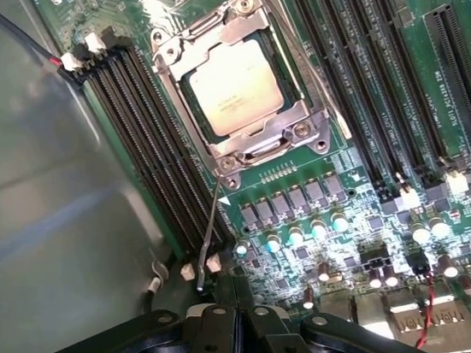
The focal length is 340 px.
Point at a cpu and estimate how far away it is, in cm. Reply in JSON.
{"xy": [235, 86], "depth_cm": 18.1}
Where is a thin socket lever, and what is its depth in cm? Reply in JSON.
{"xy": [209, 228], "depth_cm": 21.5}
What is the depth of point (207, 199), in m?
0.215
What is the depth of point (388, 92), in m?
0.164
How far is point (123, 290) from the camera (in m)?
0.194
